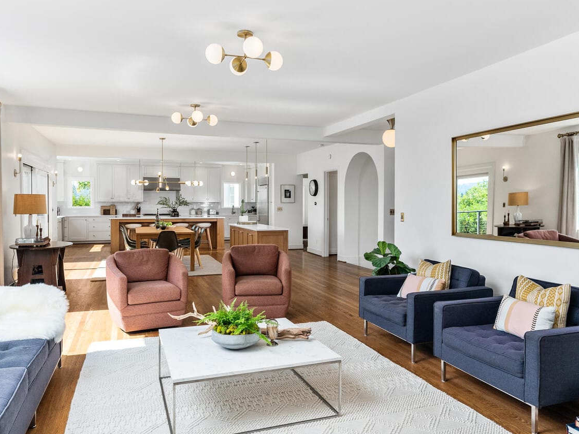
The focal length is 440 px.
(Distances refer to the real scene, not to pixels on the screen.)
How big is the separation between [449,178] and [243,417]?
302 cm

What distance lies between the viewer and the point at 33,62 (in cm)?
395

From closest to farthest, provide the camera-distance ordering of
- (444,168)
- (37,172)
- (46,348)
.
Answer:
(46,348) < (444,168) < (37,172)

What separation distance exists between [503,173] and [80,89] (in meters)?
4.38

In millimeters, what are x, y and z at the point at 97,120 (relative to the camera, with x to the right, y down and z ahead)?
(-2595, -1309, 6010)

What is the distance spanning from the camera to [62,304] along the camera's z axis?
3338 mm

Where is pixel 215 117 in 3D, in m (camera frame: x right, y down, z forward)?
(-0.89, -1.19, 5.30)

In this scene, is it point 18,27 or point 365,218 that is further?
point 365,218

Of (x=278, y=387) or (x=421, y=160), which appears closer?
(x=278, y=387)

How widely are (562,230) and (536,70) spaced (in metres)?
1.28

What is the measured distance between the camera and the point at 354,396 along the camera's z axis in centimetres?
293

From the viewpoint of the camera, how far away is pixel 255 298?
4638 mm

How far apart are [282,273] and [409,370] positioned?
1.75 metres

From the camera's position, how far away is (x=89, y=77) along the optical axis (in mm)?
4373

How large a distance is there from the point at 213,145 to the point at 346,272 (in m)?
4.36

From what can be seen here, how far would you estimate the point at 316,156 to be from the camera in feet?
33.3

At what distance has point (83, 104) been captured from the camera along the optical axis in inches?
219

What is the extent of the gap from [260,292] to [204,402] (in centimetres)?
185

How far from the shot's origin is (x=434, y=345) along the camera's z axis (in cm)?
326

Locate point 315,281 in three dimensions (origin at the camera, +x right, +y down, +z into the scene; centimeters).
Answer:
(41, 100, 695)

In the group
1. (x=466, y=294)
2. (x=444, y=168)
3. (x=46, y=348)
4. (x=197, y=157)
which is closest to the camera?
(x=46, y=348)

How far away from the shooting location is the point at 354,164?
8756 mm

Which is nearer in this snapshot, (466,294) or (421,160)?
(466,294)
